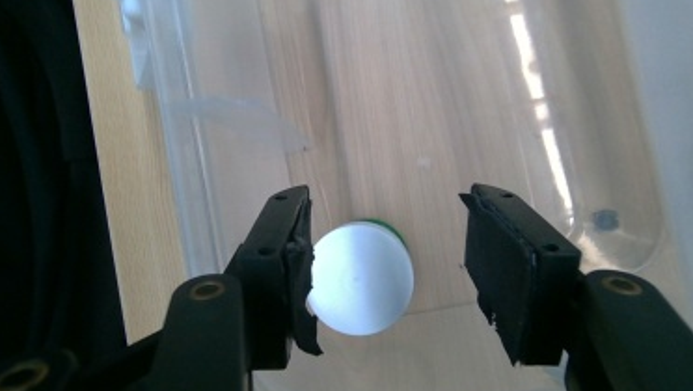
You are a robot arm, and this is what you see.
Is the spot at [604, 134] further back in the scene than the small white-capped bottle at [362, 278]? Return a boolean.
True
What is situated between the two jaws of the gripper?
A round white object
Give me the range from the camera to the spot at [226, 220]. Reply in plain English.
0.210 metres, roughly.
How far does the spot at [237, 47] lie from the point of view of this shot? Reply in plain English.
The depth is 0.211 metres.
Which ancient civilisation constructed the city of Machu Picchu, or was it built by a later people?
Machu Picchu was built by the Inca in the fifteenth century, which is later than the ancient period.
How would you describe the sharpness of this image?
The image is somewhat soft and lacks fine detail.
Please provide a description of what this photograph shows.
A black two-jawed gripper is positioned above a round white object with a sliver of green at its edge, with clear plastic and a light wood-grain surface around it.
